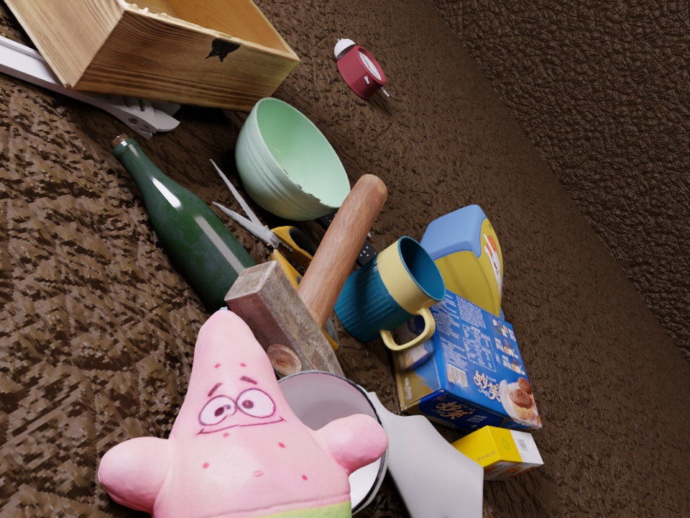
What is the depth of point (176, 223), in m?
0.552
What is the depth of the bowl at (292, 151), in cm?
75.3
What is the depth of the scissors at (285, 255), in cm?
66.0
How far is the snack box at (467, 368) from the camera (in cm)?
82.7
